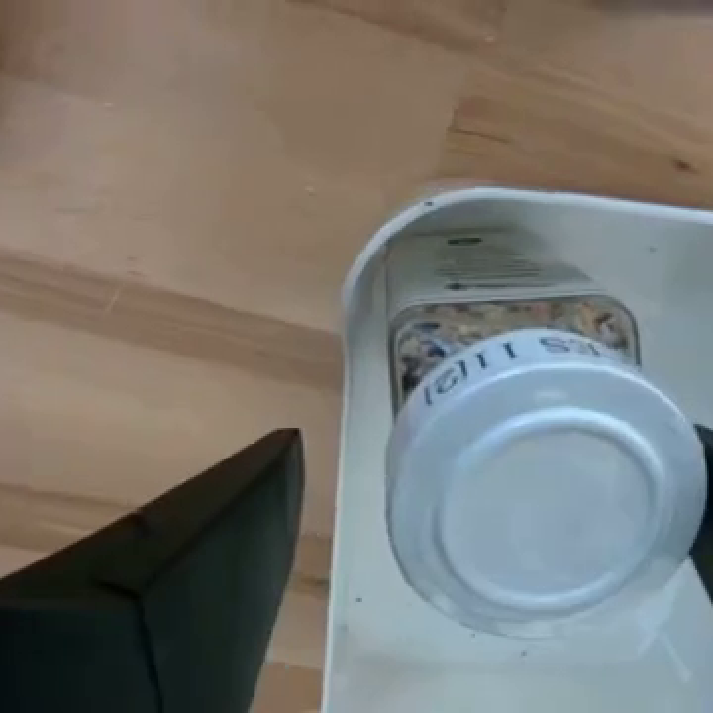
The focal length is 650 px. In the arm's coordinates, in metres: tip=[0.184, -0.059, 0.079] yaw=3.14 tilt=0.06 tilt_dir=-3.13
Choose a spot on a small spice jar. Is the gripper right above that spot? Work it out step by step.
Small spice jar: at (533, 466)
Where the gripper would land: (504, 463)
Offset right in the picture: about 0.001 m
Offset up in the picture: about 0.012 m
Picture right, in the arm's axes = (cos(yaw), sin(yaw)) = (cos(3.14), sin(3.14)) = (-1.000, 0.002)
Picture up, in the arm's axes = (-sin(yaw), cos(yaw)) = (-0.002, -1.000)
Move = offset right * picture right + offset up * picture up = 0.001 * (-1.000, 0.002) + 0.012 * (-0.002, -1.000) = (-0.001, -0.012) m
Goal = tip + move = (0.184, -0.059) + (-0.001, -0.012) = (0.183, -0.071) m
Distance to move = sqrt((-0.001)^2 + (-0.012)^2) = 0.012 m
Lined up (within 0.02 m)? 0.012 < 0.02, so yes
